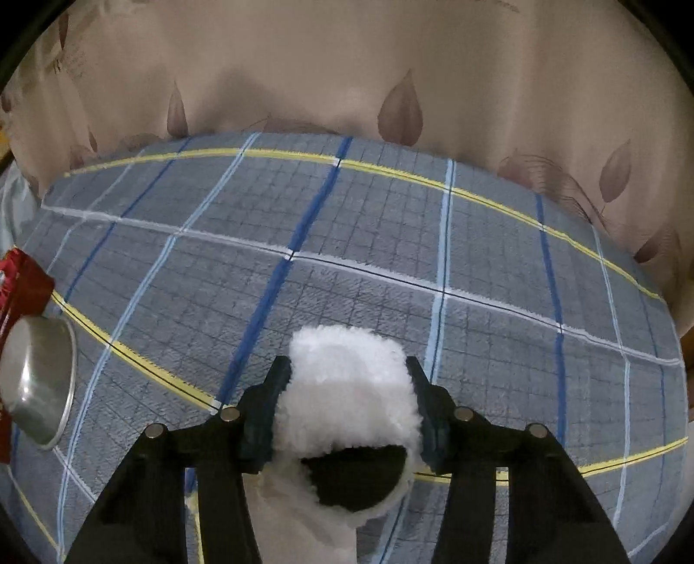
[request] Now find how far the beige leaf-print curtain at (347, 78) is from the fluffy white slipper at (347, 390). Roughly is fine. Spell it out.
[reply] Ten inches
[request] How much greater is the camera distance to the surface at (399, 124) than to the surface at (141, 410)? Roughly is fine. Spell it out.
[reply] Four inches
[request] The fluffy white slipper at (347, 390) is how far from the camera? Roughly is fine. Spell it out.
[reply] Three inches
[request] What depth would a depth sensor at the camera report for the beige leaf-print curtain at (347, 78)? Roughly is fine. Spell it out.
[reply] Eight inches
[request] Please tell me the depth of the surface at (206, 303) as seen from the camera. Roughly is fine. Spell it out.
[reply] Six inches
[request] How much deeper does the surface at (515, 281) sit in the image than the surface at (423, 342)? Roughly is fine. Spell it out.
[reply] One inch
